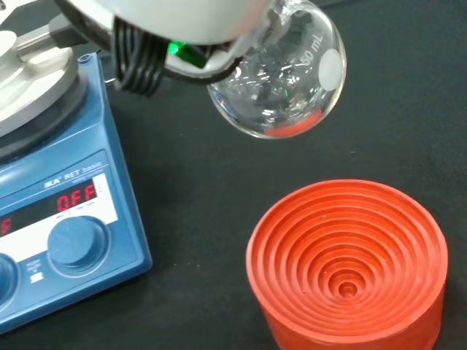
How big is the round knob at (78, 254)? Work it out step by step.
Actual span ≈ 3.7 cm
Edges: (78, 217), (78, 275)
Span in the image = 275 − 217 = 58 px
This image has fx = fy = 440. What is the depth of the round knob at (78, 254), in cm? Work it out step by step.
Distance = focal length × actual span ÷ span in the image = 440 × 3.7 ÷ 58 = 28.1 cm
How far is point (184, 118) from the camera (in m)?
0.444
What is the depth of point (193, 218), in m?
0.344
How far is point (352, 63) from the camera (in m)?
0.429
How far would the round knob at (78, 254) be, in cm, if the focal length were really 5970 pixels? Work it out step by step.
Distance = focal length × actual span ÷ span in the image = 5970 × 3.7 ÷ 58 = 380.8 cm
